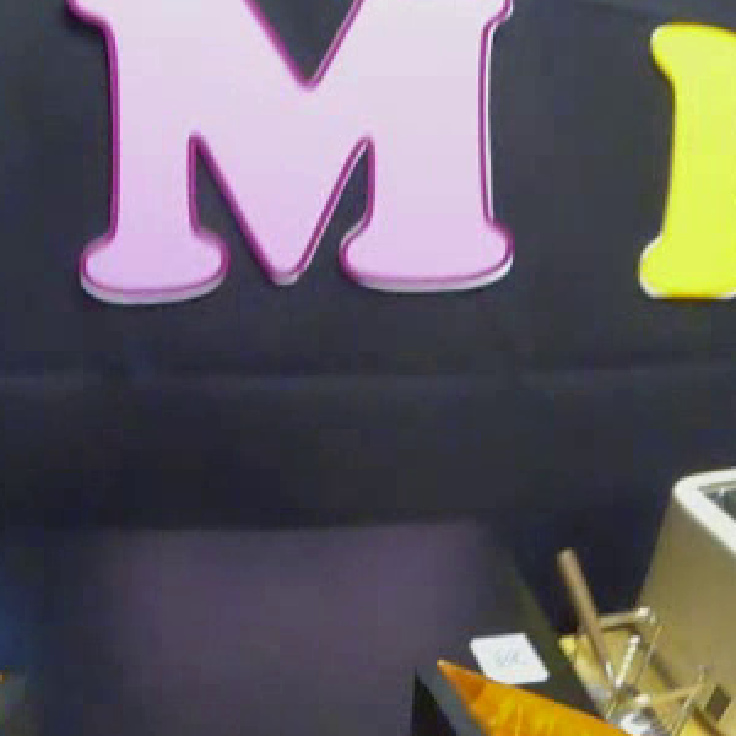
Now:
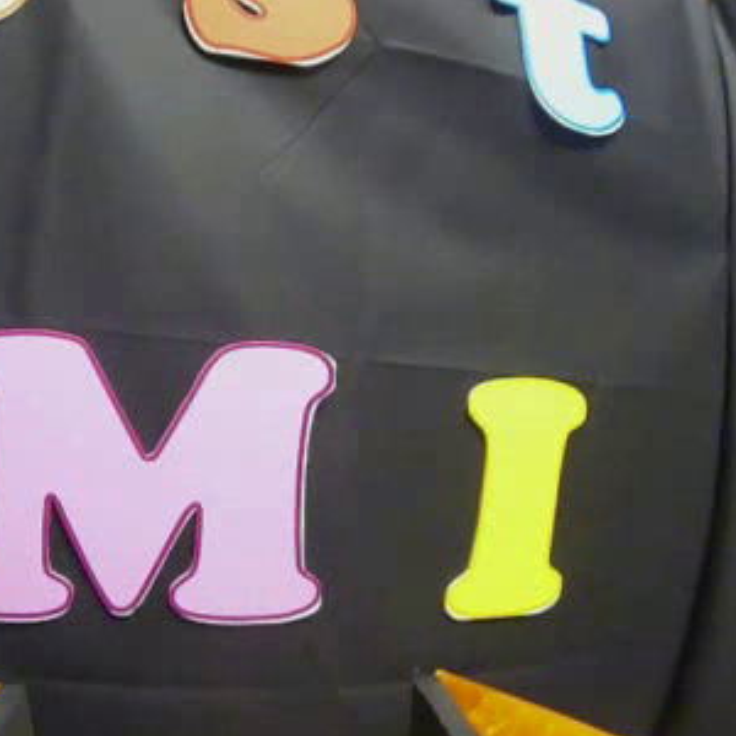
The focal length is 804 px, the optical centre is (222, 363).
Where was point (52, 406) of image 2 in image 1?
[189, 36]
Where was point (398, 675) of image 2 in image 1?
[594, 362]
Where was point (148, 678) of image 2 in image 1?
[316, 366]
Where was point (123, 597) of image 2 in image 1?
[287, 258]
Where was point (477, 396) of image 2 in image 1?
[660, 38]
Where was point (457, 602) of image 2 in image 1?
[651, 273]
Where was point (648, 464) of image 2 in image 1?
out of view
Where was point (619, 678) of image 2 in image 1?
out of view
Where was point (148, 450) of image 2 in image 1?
[307, 77]
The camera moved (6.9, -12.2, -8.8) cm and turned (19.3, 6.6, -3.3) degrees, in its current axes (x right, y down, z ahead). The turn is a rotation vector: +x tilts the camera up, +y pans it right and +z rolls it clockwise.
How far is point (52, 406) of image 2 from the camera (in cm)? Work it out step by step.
Same point in image 1: (189, 36)
Lens distortion: too large to triangulate
Depth ≈ 71.0 cm
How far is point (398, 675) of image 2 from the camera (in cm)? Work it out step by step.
Same point in image 1: (594, 362)
Lens distortion: too large to triangulate
Depth ≈ 75.7 cm
